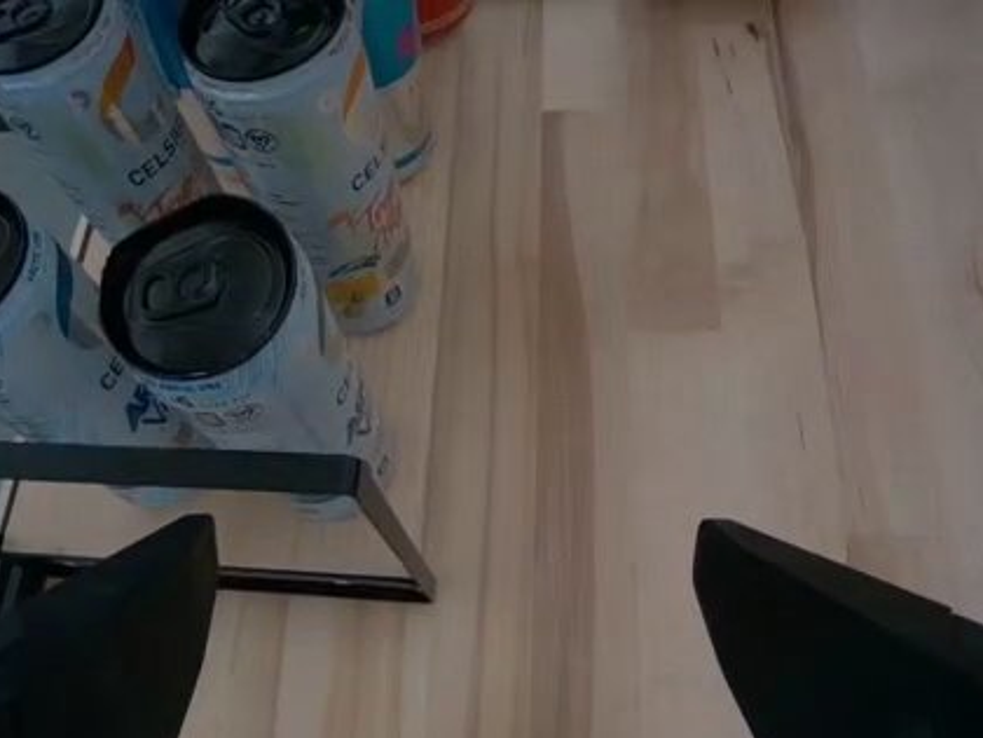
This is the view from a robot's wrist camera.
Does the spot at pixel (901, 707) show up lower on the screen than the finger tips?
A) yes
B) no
A

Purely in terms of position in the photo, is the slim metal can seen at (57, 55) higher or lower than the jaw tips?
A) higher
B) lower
A

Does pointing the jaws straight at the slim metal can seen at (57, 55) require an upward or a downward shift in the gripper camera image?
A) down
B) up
B

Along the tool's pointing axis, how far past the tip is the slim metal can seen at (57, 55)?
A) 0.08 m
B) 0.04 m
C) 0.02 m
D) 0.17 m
D

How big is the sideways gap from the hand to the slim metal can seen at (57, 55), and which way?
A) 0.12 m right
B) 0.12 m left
B

